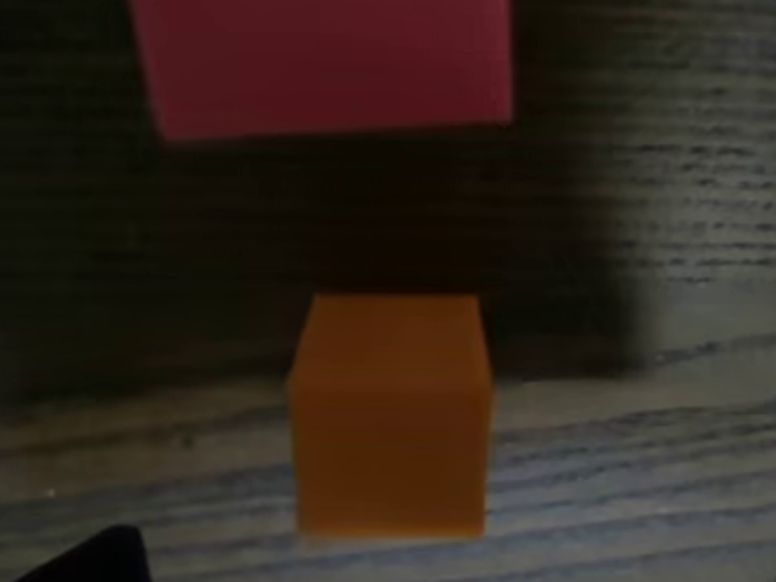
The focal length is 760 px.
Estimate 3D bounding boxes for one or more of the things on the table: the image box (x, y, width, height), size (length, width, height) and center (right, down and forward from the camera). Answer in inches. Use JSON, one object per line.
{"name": "orange cube", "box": [289, 296, 205, 242], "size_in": [1.0, 0.9, 1.1], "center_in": [0.0, 0.6, 4.3]}

